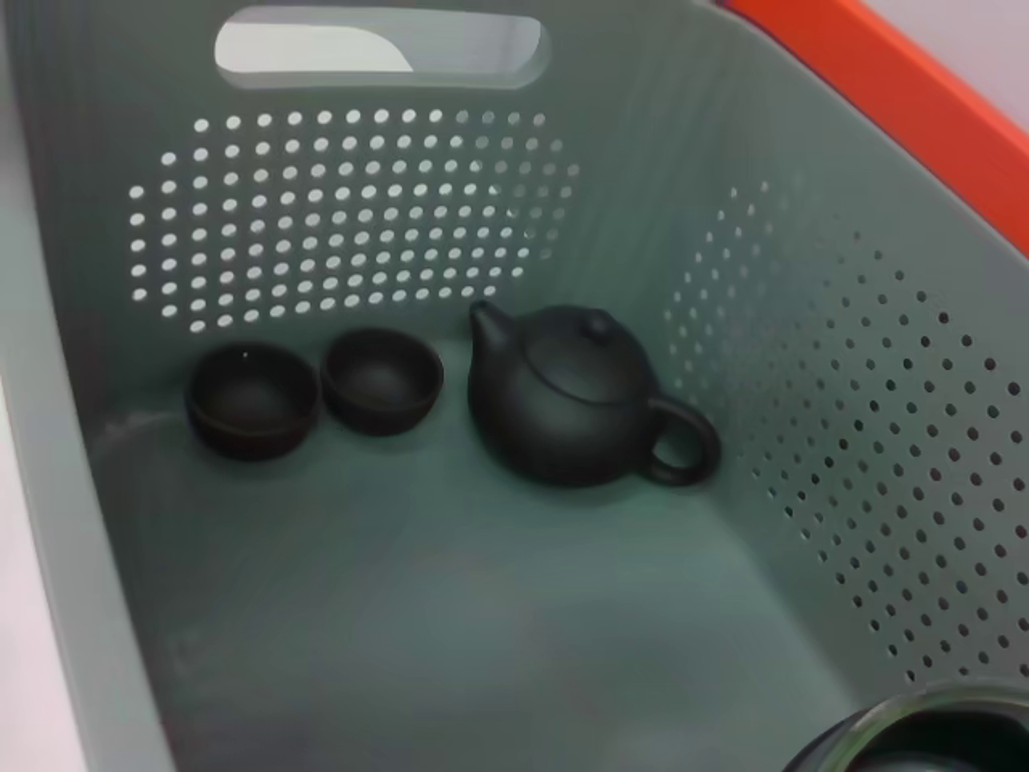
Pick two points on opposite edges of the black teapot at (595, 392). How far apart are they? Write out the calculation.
Actual size ≈ 7.1 cm
Edges: (593, 485), (597, 310)
Size in pixels = √((597 - 593)² + (485 - 310)²) = 175 px
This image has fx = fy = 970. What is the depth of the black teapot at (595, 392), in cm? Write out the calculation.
Distance = focal length × actual size / size in pixels = 970 × 7.1 / 175 = 39.4 cm
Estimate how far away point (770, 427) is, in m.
0.385
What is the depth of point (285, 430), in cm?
35.5
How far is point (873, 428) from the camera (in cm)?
34.1
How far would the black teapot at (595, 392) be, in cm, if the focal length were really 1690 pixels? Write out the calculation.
Distance = focal length × actual size / size in pixels = 1690 × 7.1 / 175 = 68.6 cm
